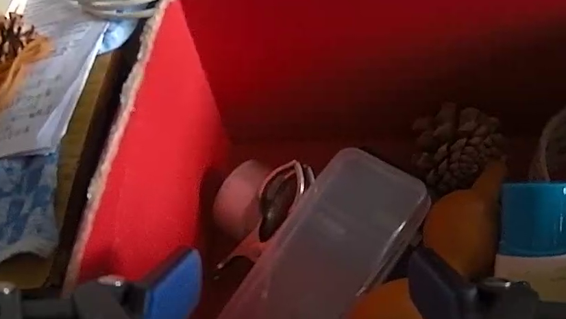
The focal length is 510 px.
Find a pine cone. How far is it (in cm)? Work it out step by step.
Pixel: (455, 143)
Edge pixels: (416, 169), (497, 120)
Span in pixels = √((497 - 416)² + (169 - 120)²) = 95 px
Actual span ≈ 5.1 cm
Distance from the camera = focal length × actual span / span in pixels = 510 × 5.1 / 95 = 27.4 cm
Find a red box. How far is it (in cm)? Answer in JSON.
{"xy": [276, 68], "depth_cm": 26.7}
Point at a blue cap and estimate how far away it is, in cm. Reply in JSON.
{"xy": [538, 214], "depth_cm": 19.5}
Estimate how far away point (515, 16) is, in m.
0.23
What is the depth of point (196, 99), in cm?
25.7
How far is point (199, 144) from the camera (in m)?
0.26
